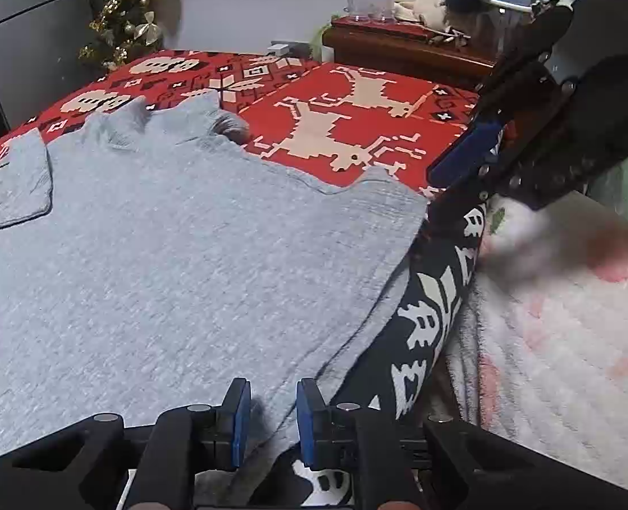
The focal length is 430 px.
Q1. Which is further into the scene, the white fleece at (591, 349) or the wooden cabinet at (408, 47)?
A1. the wooden cabinet

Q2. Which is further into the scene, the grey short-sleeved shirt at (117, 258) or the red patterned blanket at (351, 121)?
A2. the red patterned blanket

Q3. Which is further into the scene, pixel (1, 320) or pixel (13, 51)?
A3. pixel (13, 51)

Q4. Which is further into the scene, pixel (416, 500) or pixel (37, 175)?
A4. pixel (37, 175)

